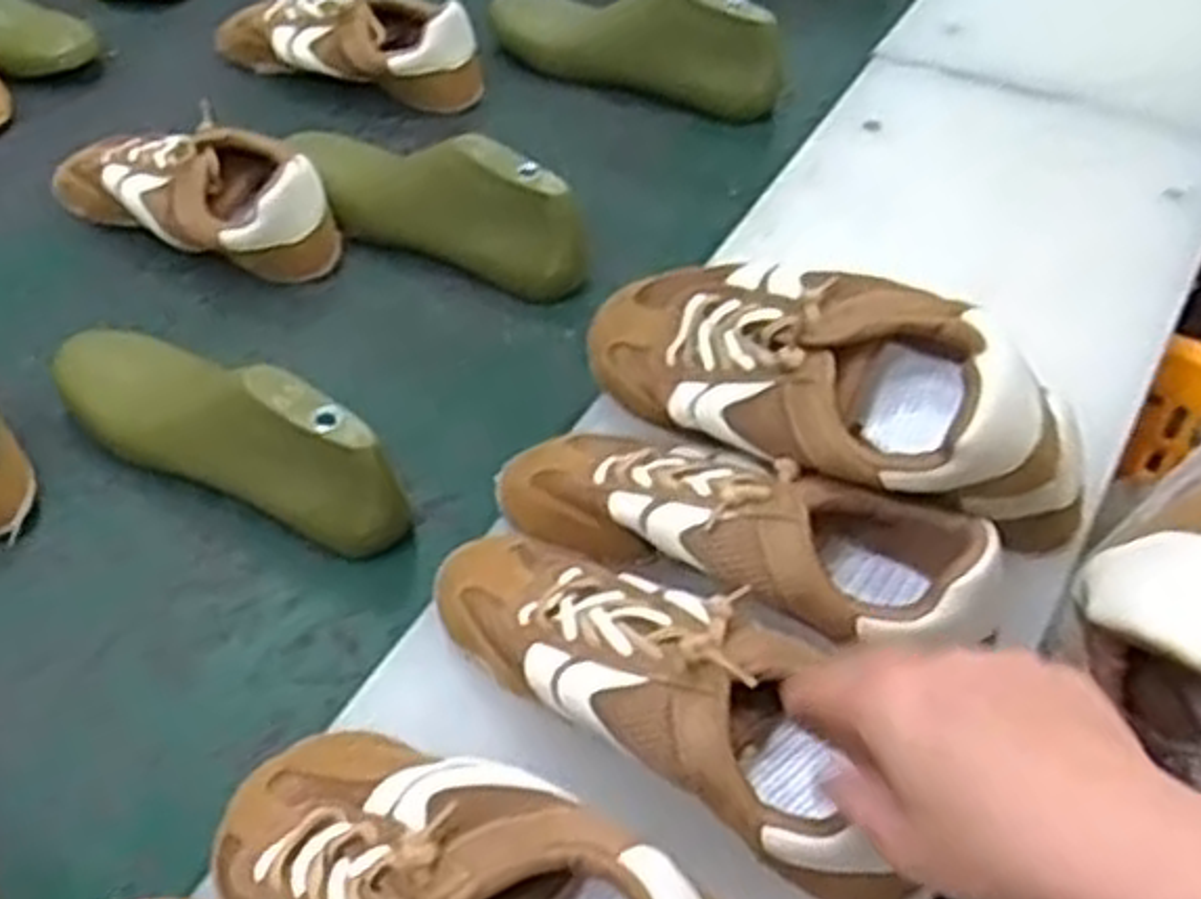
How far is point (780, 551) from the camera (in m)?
0.528
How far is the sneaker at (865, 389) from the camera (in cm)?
57.9
